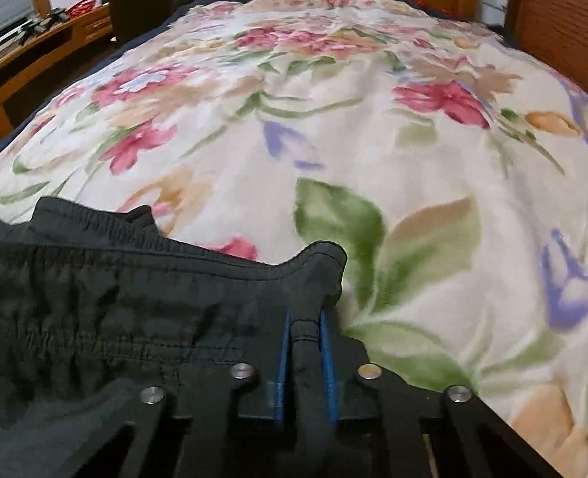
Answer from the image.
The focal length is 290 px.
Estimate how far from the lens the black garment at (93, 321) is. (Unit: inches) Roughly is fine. around 5 inches
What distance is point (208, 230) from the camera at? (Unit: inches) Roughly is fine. around 8 inches
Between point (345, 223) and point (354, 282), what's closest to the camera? point (354, 282)
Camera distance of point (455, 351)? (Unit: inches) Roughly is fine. around 5 inches
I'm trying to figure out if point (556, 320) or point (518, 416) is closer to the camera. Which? point (518, 416)
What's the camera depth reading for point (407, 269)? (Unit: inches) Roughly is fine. around 6 inches
